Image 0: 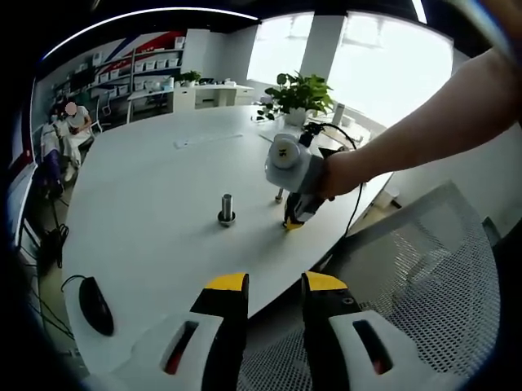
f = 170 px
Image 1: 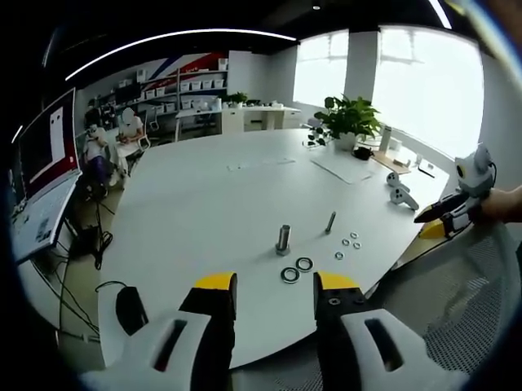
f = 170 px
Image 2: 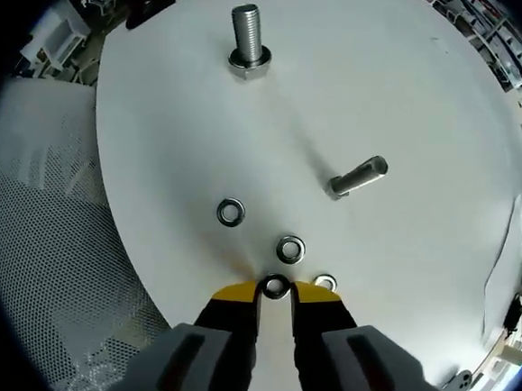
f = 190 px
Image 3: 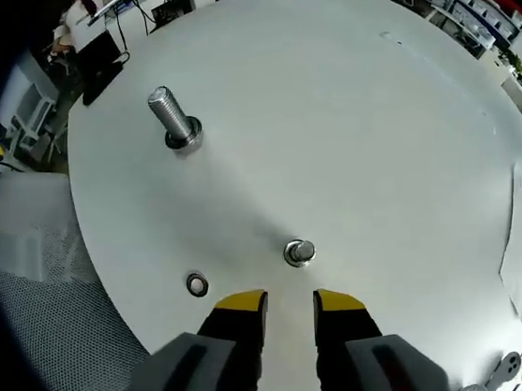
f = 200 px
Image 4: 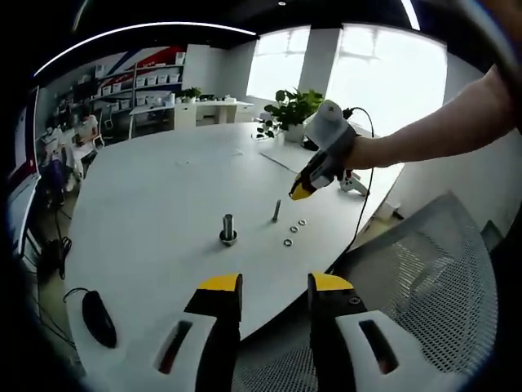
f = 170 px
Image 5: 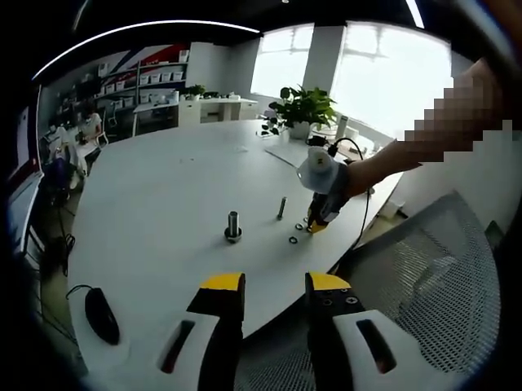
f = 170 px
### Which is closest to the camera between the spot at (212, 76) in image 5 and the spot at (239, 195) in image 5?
spot at (239, 195) in image 5

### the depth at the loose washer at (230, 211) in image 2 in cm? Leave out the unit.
12.9

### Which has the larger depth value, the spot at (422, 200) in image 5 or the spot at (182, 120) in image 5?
spot at (182, 120) in image 5

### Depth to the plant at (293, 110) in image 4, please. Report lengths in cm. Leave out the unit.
92.5

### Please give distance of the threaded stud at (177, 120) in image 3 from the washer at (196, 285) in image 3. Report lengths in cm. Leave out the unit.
13.0

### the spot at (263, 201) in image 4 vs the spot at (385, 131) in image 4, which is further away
spot at (385, 131) in image 4

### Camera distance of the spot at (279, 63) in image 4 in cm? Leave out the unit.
302.2

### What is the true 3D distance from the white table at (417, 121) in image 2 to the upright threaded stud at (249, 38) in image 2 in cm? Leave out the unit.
17.4

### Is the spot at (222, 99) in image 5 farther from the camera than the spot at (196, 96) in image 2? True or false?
True

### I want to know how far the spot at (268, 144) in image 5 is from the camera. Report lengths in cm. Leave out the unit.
88.6

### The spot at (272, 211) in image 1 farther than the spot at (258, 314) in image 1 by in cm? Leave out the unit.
22.4

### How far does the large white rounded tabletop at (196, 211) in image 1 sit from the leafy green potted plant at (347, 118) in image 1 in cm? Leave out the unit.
91.4

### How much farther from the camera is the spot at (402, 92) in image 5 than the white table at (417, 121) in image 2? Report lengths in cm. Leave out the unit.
145.7

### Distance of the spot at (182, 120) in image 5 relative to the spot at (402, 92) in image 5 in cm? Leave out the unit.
361.2

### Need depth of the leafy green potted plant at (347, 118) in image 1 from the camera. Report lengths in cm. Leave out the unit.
85.9

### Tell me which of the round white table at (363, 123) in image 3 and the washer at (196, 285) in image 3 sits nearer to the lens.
washer

